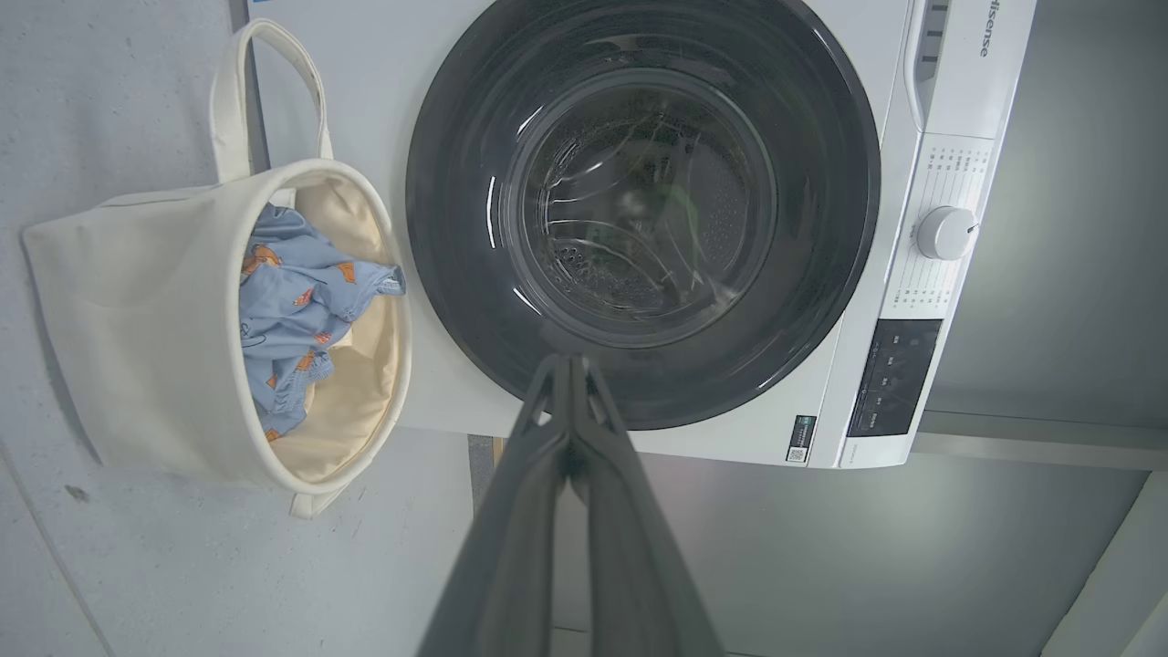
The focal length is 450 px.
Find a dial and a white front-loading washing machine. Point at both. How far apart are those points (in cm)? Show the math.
Dial: at (946, 231), depth ≈ 40.1 cm
White front-loading washing machine: at (679, 174), depth ≈ 49.6 cm
Difference across the image ≈ 24.3 cm
Depth difference = 49.6 − 40.1 = 9.5 cm
Straight-line distance = √(difference across the image² + depth difference²) = √(24.3² + 9.5²) = 26.1 cm
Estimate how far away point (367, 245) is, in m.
0.465
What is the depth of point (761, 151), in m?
0.462
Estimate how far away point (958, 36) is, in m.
0.368
